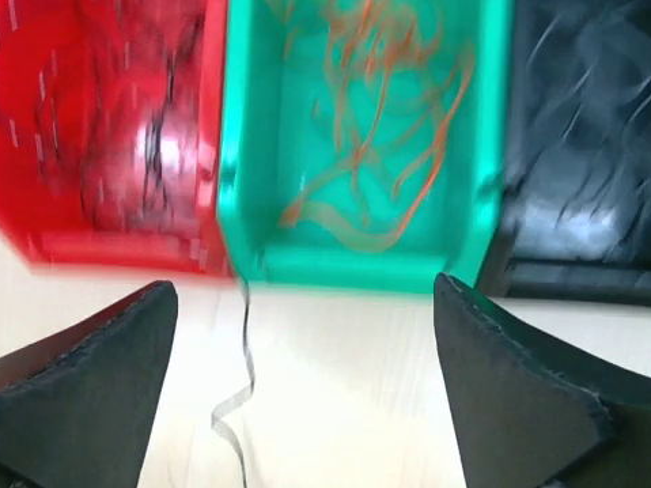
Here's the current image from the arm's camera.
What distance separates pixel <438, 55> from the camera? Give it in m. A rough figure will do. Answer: About 0.29 m from the camera.
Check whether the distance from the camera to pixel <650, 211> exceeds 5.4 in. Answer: yes
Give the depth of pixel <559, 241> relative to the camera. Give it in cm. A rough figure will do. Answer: Looks like 27 cm.
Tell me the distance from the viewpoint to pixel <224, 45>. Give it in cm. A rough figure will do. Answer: Approximately 24 cm.
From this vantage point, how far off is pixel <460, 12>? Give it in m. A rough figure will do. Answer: 0.27 m.
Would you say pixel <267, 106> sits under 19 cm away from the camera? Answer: no
